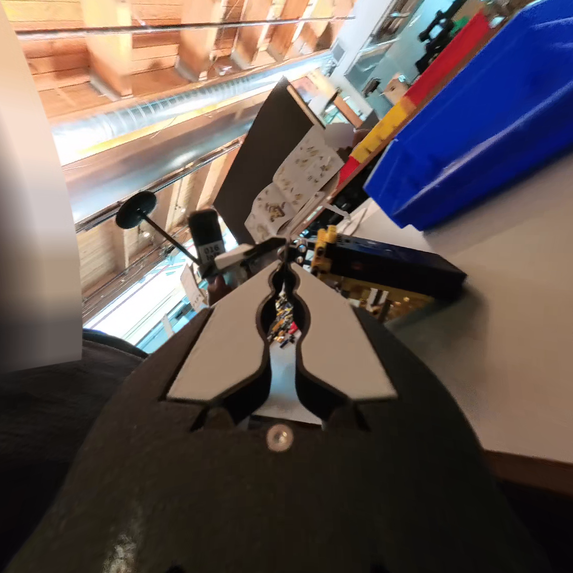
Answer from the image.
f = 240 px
farther target (the open picture booklet at 297,180, the dark blue flat box at 387,263):
open picture booklet
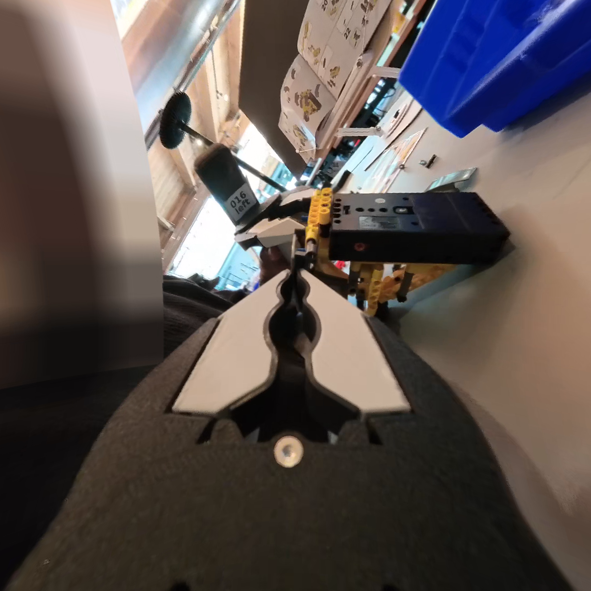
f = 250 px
farther target (the spot at pixel 393,270, the open instruction booklet at 319,80):
open instruction booklet at 319,80
